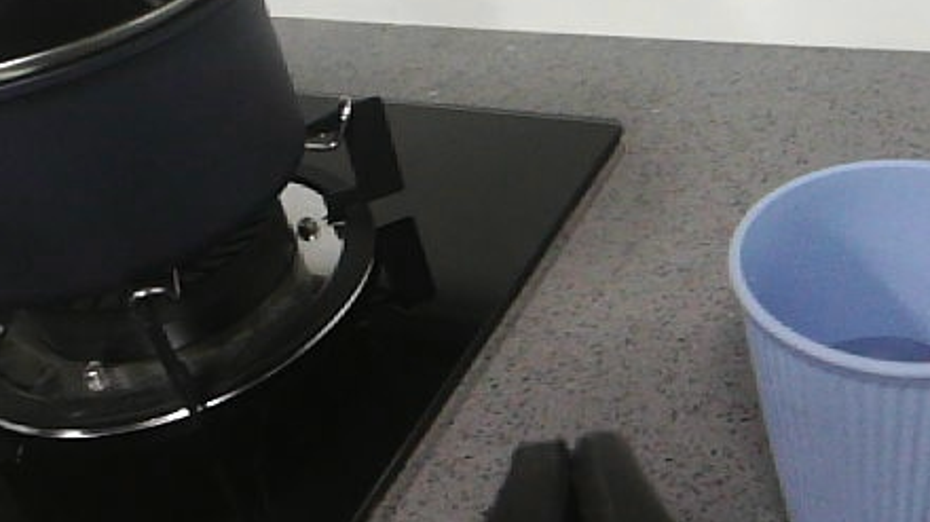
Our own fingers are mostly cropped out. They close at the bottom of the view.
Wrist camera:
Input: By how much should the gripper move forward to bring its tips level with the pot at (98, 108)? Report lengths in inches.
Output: 8.4 in ahead.
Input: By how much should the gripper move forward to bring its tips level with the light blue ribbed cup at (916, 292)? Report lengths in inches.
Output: 6.8 in ahead.
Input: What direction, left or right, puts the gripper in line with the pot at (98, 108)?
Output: Left, I think.
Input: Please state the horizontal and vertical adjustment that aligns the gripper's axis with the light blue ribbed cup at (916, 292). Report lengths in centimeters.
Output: It's 9.8 cm to the right and 4.9 cm down in the gripper's frame.
